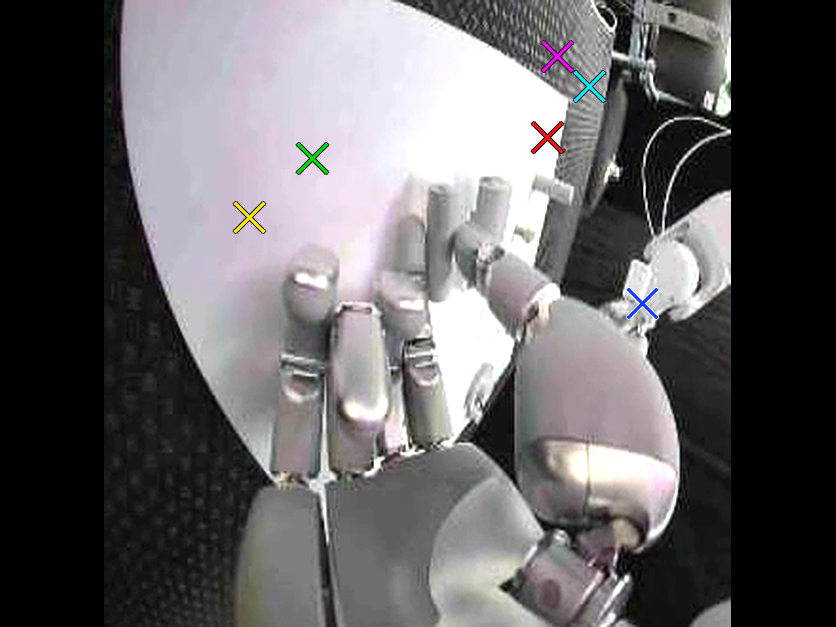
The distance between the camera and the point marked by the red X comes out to 240 mm.
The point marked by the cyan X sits 312 mm from the camera.
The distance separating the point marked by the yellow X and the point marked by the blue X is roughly 456 mm.
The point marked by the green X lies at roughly 88 mm from the camera.
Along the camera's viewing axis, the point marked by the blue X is 293 mm out.
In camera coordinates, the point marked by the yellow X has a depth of 80 mm.
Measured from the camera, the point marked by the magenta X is 198 mm away.
